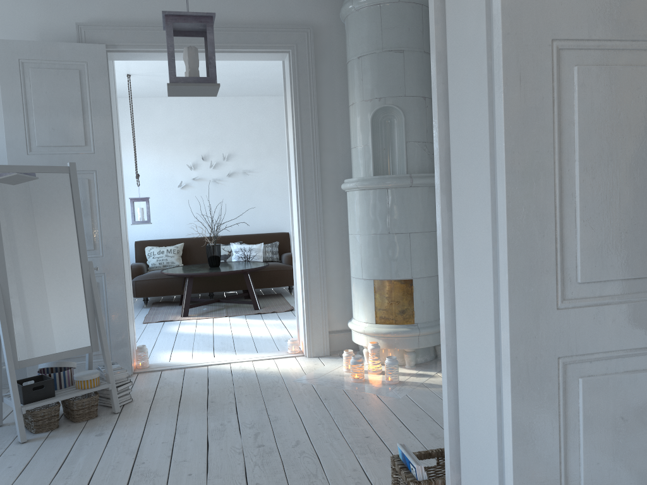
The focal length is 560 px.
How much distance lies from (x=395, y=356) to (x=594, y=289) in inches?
108

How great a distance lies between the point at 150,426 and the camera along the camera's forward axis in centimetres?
307

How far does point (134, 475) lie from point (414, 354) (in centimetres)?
204

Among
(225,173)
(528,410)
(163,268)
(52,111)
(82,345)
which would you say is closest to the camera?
(528,410)

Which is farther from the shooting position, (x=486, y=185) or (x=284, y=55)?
(x=284, y=55)

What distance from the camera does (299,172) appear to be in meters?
4.23

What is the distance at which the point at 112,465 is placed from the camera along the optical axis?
2615mm

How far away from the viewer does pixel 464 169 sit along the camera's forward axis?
4.77 feet

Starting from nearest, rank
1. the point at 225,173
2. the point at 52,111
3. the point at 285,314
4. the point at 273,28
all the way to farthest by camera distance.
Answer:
the point at 52,111, the point at 273,28, the point at 285,314, the point at 225,173

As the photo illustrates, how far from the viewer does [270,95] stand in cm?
806

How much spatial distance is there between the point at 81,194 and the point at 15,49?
1.02 meters

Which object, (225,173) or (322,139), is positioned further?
(225,173)

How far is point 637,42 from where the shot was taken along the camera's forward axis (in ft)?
4.21

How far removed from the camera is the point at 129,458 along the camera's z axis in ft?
8.80

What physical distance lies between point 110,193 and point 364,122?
6.06 ft

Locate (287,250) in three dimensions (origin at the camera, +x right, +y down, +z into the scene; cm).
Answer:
(-51, -3, 804)

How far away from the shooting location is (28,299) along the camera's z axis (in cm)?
311

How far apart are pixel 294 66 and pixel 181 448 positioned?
109 inches

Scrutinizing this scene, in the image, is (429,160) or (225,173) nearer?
(429,160)

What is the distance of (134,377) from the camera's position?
4.04 m

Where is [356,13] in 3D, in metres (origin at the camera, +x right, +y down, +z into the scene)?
(0.23, -1.66, 3.87)

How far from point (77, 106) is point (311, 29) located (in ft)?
5.75

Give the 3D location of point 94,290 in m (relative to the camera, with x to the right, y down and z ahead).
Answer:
(-1.37, 0.22, 3.36)
